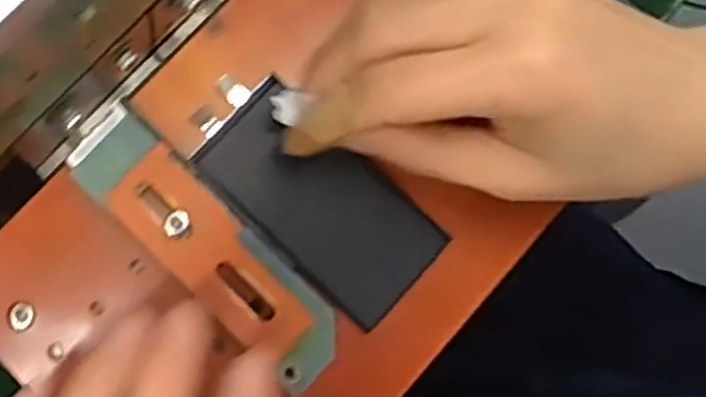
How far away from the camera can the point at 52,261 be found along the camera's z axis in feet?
0.83

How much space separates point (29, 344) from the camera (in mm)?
247

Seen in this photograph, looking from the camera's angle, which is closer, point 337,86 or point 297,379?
point 337,86

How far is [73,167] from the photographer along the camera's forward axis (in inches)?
9.69

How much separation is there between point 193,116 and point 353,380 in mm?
110

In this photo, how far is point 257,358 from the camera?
0.22 metres

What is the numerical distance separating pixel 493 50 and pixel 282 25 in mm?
92

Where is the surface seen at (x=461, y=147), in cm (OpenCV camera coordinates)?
(3.1, -1.6, 24.8)

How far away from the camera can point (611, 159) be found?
240 millimetres

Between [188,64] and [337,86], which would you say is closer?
[337,86]

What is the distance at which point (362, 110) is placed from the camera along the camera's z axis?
22.9 cm

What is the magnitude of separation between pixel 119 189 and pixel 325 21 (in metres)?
0.10

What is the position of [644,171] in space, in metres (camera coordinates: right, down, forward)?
(0.081, -0.009, 0.244)

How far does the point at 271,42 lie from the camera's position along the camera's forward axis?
27.7 cm

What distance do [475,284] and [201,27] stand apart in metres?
0.14

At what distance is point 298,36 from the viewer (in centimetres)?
27.9

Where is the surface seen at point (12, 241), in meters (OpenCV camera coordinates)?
(-0.119, 0.016, 0.248)

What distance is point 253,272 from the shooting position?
0.840 ft

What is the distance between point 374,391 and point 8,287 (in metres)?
0.13
